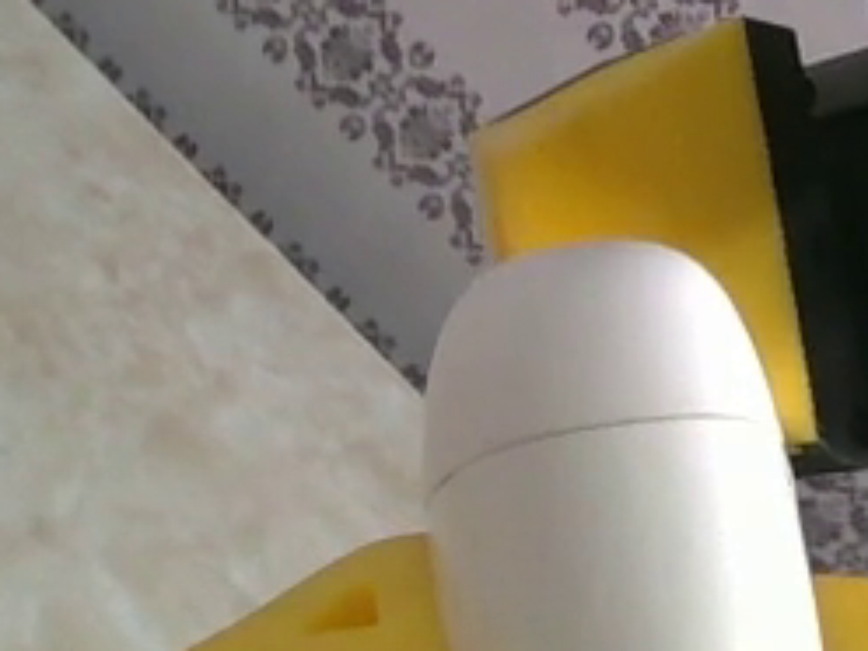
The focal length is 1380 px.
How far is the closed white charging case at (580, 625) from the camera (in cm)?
7.1
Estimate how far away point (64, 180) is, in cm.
59.2
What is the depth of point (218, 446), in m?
0.540
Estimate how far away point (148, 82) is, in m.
0.758
